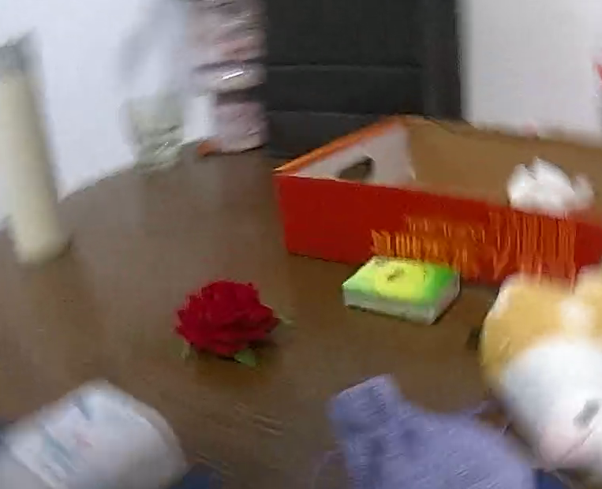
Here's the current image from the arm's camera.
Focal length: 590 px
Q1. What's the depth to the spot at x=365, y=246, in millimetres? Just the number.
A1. 440

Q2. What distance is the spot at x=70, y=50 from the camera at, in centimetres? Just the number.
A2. 122.5

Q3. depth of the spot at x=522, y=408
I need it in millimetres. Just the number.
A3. 245

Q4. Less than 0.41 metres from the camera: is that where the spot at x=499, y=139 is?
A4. No

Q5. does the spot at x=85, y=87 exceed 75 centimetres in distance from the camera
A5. Yes

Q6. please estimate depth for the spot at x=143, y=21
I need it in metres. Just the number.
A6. 1.054

